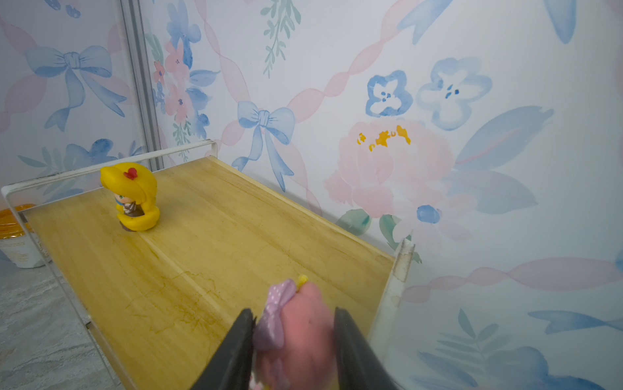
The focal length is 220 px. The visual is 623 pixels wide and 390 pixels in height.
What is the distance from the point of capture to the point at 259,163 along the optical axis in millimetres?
468

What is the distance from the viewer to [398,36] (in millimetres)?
287

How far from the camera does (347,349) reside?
0.247ft

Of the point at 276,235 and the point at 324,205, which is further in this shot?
the point at 324,205

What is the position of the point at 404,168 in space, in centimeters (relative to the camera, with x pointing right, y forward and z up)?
(13.4, 33.4, 3.6)

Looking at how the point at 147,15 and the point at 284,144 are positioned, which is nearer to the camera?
the point at 284,144

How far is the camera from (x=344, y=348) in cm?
7.8

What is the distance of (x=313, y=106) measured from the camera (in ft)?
1.22

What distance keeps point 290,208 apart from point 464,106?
0.24m

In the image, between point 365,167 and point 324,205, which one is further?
point 324,205

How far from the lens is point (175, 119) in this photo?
1.840ft

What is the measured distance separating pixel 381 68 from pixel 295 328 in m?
0.32

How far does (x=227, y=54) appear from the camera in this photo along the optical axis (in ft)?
1.37

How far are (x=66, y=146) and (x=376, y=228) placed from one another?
2.338ft

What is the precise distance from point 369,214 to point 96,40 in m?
0.68

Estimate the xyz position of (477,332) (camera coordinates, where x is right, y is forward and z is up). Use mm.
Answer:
(254, 358, -196)

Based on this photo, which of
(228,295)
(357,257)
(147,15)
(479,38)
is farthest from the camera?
(147,15)

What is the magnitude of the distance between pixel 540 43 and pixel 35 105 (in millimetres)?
815

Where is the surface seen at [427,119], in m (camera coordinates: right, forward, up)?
(0.151, 0.301, 0.092)

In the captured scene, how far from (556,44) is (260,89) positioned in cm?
37.9

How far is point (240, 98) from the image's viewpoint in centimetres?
43.6

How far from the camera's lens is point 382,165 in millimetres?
347

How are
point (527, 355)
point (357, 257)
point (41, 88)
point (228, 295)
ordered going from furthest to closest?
point (41, 88), point (527, 355), point (357, 257), point (228, 295)
